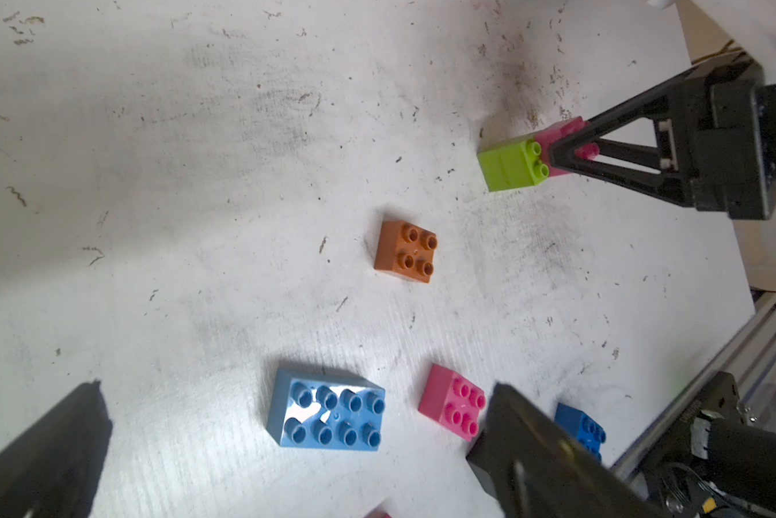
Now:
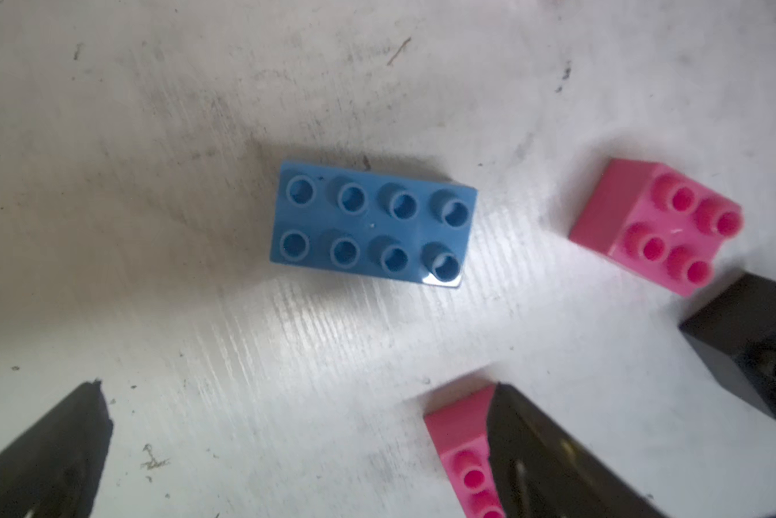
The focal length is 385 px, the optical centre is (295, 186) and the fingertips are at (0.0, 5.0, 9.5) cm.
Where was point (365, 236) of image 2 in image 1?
[335, 424]
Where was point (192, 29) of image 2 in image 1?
[232, 284]
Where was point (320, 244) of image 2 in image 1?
[314, 432]
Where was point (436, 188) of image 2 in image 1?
[367, 390]
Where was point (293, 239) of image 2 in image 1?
[299, 431]
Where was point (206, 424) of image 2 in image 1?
out of view
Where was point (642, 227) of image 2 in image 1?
[451, 405]
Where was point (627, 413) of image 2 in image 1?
out of view
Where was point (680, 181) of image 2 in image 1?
[463, 381]
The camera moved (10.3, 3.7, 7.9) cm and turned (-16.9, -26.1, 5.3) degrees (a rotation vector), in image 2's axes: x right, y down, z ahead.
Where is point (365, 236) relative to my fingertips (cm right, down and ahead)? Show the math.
Same point in image 1: (335, 424)
Lens distortion: small
With the camera's turn undone = (335, 424) rotated by (16.9, 26.1, -5.3) degrees = (536, 300)
Shift in x = 536 - 365 = 171 px
Pixels from centre = 536 - 295 = 241 px
Depth = (focal length * move right - pixels from centre * move ahead) / shift = (385 * 10.3 - 241 * 7.9) / 171 = (3965.5 - 1903.9) / 171 = 2061.6 / 171 = 12.1 cm
Right of the camera = (x - centre x) * depth / focal length = (365 - 295) * 12.1 / 385 = 2.2 cm
Down from the camera = (y - centre y) * depth / focal length = (236 - 186) * 12.1 / 385 = 1.6 cm
Offset = (right, down, depth) - fingertips = (2.2, 1.6, 12.1) - (0.0, 5.0, 9.5) = (2.2, -3.4, 2.6) cm
Between the fingers? no
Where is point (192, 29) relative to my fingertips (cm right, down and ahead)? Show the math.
Same point in image 1: (232, 284)
Lens distortion: small
With the camera's turn undone = (232, 284) rotated by (16.9, 26.1, -5.3) degrees = (416, 165)
Shift in x = 416 - 192 = 224 px
Pixels from centre = 416 - 295 = 121 px
Depth = (focal length * move right - pixels from centre * move ahead) / shift = (385 * 10.3 - 121 * 7.9) / 224 = (3965.5 - 955.9) / 224 = 3009.6 / 224 = 13.4 cm
Right of the camera ~ -3.6 cm
Down from the camera ~ -5.1 cm
Offset = (right, down, depth) - fingertips = (-3.6, -5.1, 13.4) - (0.0, 5.0, 9.5) = (-3.6, -10.1, 3.9) cm
Between the fingers? no
